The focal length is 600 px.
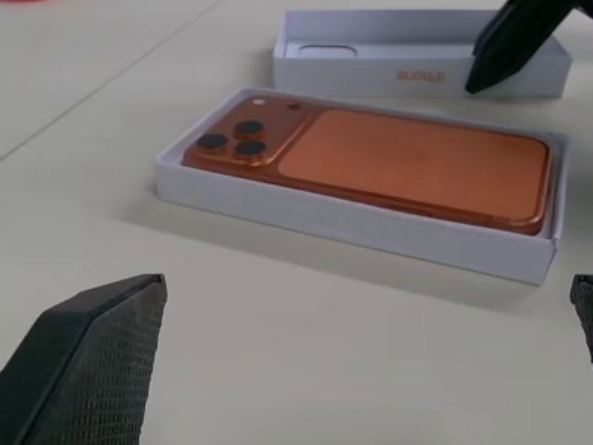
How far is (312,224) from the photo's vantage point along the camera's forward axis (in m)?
0.25

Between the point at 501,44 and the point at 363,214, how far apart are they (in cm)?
16.4

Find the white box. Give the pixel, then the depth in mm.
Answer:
(347, 217), 244 mm

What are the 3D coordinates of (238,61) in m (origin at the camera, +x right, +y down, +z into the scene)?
(-0.041, -0.113, 0.420)

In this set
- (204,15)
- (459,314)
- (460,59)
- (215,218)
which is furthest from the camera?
(204,15)

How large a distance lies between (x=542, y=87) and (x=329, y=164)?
17.4cm

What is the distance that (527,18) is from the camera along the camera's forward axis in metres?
0.32

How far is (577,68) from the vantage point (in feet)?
1.31

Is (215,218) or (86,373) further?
(215,218)

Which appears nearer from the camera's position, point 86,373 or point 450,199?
point 86,373

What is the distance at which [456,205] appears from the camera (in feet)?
0.77

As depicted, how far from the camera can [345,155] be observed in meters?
0.27

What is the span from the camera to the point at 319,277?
230 mm

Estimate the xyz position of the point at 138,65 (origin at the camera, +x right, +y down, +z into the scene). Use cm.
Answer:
(-11.0, -10.9, 41.9)

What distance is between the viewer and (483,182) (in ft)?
0.82

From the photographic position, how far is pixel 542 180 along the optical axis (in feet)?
0.82

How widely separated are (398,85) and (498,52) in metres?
0.06

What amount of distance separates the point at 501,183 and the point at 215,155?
127mm
